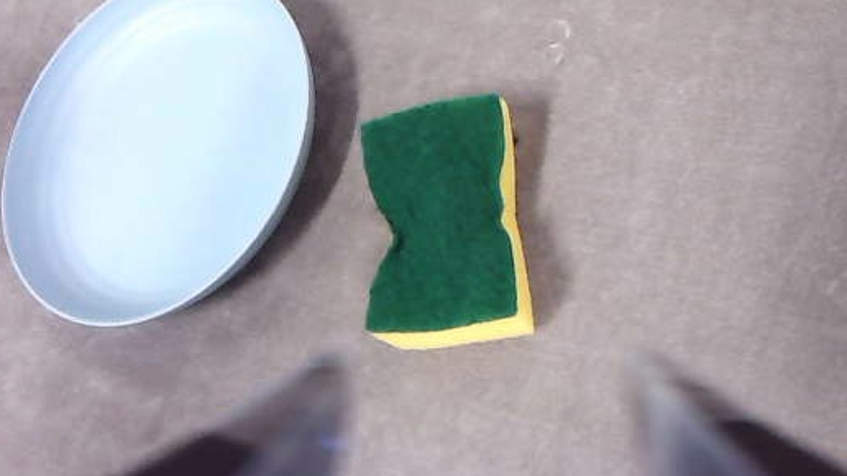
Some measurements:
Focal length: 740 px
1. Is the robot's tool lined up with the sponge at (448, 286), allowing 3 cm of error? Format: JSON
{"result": false}
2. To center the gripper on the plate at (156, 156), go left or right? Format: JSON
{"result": "left"}
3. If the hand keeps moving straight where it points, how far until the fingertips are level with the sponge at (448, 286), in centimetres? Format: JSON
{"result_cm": 15.0}
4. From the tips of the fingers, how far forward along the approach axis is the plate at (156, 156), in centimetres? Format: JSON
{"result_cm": 28.2}
